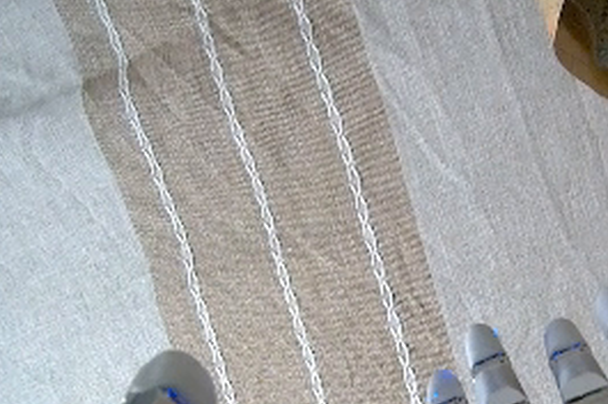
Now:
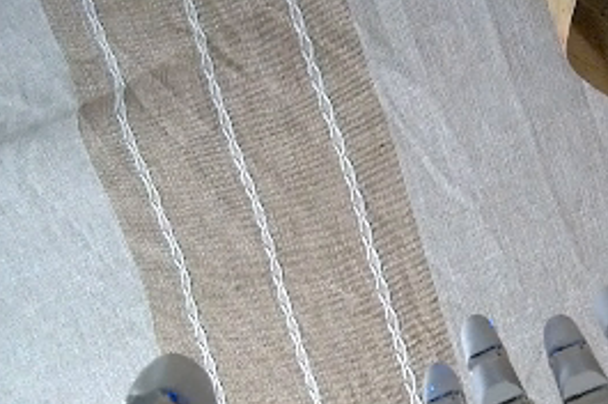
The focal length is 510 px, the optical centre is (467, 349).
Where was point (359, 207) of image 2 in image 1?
[355, 185]
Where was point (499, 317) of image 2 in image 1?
[490, 296]
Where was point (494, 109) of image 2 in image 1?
[487, 91]
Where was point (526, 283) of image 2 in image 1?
[516, 261]
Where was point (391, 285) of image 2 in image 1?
[386, 262]
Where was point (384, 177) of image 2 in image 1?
[380, 156]
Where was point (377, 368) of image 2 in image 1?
[371, 341]
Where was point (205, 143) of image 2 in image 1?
[206, 121]
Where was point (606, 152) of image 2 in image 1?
[594, 135]
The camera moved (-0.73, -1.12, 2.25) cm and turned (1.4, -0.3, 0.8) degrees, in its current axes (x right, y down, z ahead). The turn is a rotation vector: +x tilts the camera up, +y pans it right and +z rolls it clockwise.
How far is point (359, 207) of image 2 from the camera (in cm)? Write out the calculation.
In image 1: (355, 185)
Lens distortion: small, but non-square pixels can throw off triangulation
Estimated depth ≈ 53.6 cm
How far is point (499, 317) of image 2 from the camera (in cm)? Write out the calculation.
In image 1: (490, 296)
Lens distortion: small
Without the rotation = (490, 296) rotated by (-1.4, 0.3, -0.8) degrees = (492, 308)
Shift in y = 308 − 317 = -9 px, too small to triangulate
Estimated depth ≈ 52.5 cm
